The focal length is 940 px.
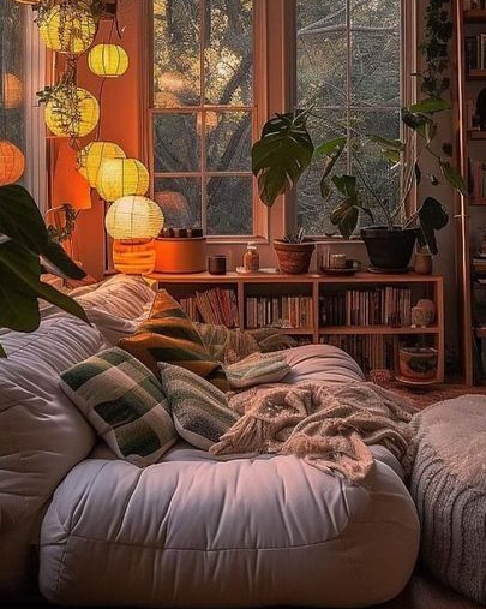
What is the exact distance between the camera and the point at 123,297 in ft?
14.2

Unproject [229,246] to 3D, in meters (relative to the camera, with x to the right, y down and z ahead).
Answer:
(-0.08, -0.36, 5.89)

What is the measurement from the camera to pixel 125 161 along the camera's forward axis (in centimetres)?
513

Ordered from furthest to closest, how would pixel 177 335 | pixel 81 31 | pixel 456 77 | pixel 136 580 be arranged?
pixel 456 77
pixel 81 31
pixel 177 335
pixel 136 580

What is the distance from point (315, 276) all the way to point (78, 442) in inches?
117

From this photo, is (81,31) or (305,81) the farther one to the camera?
(305,81)

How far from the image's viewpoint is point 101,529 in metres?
2.45

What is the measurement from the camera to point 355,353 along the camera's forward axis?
569 cm

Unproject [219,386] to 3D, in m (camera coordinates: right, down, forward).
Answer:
(-0.09, 0.31, 3.52)

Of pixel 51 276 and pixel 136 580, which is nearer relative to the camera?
pixel 136 580

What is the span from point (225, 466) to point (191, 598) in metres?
0.38

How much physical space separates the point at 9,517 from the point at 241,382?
52.2 inches

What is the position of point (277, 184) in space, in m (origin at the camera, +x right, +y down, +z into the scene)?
(0.19, -0.67, 5.22)

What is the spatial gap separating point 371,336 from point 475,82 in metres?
1.71

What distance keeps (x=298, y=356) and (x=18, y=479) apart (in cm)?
188

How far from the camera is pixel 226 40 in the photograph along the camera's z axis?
583cm

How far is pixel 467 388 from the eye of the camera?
214 inches

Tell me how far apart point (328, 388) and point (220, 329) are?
1.17 meters

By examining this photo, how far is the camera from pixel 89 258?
5800 mm

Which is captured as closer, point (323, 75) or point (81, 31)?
point (81, 31)

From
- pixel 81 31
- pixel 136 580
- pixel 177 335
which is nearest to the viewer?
pixel 136 580

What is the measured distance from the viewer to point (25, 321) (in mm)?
1846

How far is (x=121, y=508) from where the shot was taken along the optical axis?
2479 millimetres
